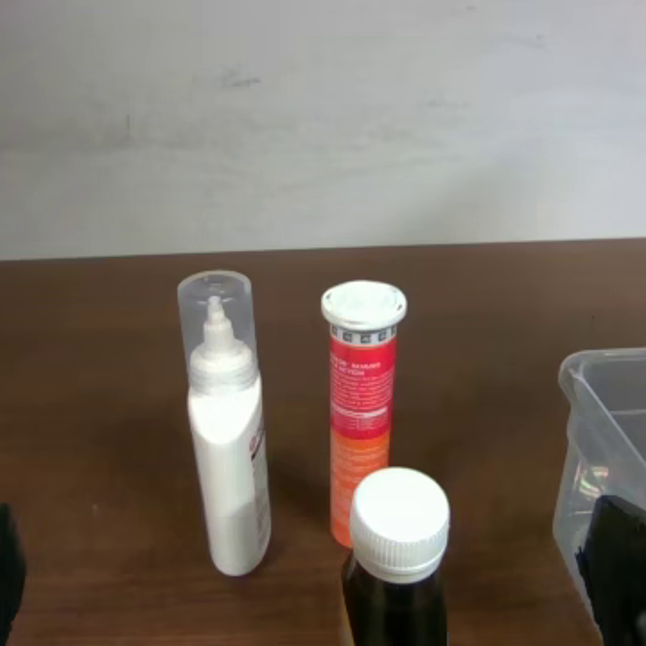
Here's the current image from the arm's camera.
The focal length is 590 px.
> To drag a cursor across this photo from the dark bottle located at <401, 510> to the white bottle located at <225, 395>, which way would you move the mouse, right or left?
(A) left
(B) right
A
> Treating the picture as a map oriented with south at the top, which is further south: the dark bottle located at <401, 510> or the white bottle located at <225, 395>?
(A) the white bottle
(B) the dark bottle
A
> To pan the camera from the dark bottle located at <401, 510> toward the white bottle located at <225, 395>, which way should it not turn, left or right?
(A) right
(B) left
A
